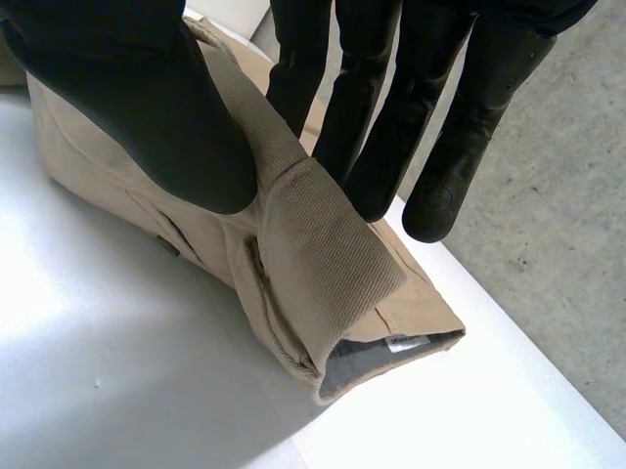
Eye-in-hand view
Give the depth of the surface at (575,155) relative to the camera.
(a) 57 cm
(b) 28 cm
a
Estimate depth: the surface at (533,97).
(a) 16 cm
(b) 60 cm
(c) 8 cm
(d) 31 cm
b
How far away from the viewer does the surface at (563,203) sit?
(a) 208 cm
(b) 89 cm
(c) 58 cm
(d) 136 cm
c
How far from the camera would you say the surface at (548,130) is?
(a) 222 cm
(b) 59 cm
(c) 115 cm
(d) 428 cm
b
Tell me if the surface at (561,186) is beyond 100 cm from the camera.
(a) Yes
(b) No
b
Can you tell how far the surface at (509,215) is from the camera?
(a) 63 cm
(b) 273 cm
(c) 131 cm
(d) 570 cm
a
